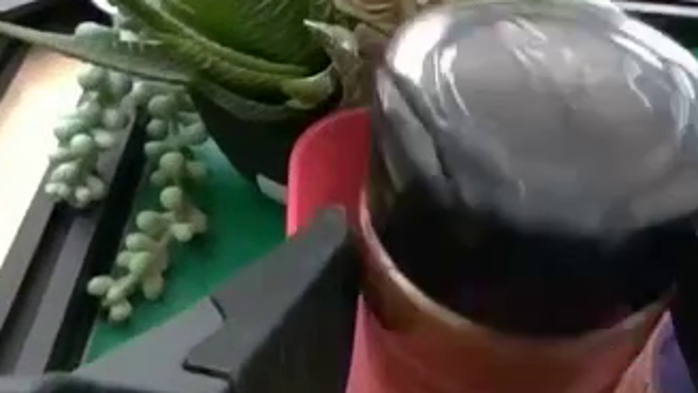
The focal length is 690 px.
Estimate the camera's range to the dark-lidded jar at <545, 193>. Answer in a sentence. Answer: The dark-lidded jar at <545, 193> appears at a camera distance of 3.0 in.
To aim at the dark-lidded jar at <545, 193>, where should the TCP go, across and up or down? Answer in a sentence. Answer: In the wrist camera view, aligning the jaws with the dark-lidded jar at <545, 193> takes a move of 0.0 in to the right and 0.9 in up.
